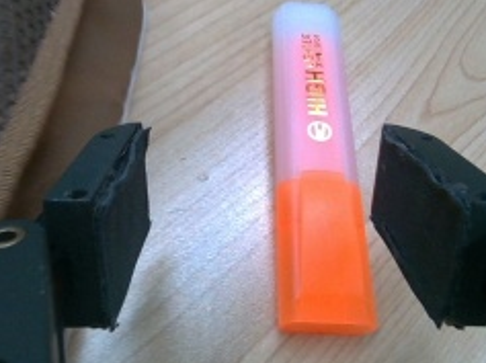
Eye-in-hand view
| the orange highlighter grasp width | 2 cm. |
